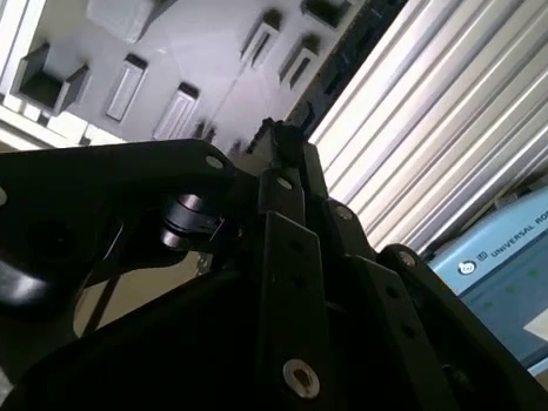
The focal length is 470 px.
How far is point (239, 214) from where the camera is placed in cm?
10.9

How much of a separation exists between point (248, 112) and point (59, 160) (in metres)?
0.316

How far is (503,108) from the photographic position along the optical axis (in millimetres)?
393

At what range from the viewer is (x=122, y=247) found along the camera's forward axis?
3.79 inches

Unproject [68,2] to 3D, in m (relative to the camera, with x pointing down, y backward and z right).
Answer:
(-0.155, -0.343, -0.157)

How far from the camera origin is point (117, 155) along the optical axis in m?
0.094

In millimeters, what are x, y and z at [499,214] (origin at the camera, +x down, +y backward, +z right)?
(8, -411, 199)

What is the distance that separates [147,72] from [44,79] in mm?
84

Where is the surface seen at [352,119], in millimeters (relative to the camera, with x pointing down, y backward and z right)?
(-75, -401, 68)

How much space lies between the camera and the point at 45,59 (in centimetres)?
36.6

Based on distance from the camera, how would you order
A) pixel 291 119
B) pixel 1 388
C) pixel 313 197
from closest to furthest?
pixel 1 388
pixel 313 197
pixel 291 119

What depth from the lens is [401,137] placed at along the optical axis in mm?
412

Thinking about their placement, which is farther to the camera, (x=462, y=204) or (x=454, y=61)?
(x=462, y=204)

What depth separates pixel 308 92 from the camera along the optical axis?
6.42 inches

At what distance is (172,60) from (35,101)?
0.109 m

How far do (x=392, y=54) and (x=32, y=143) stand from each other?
0.328m

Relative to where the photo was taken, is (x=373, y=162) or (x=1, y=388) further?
(x=373, y=162)

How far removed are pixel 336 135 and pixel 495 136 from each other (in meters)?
0.140

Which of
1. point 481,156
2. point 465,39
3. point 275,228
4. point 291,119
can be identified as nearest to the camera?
point 275,228

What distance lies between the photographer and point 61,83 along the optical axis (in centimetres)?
37.7

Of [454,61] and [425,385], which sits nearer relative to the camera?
[425,385]

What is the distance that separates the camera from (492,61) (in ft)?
1.217

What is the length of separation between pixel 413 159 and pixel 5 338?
1.305 feet
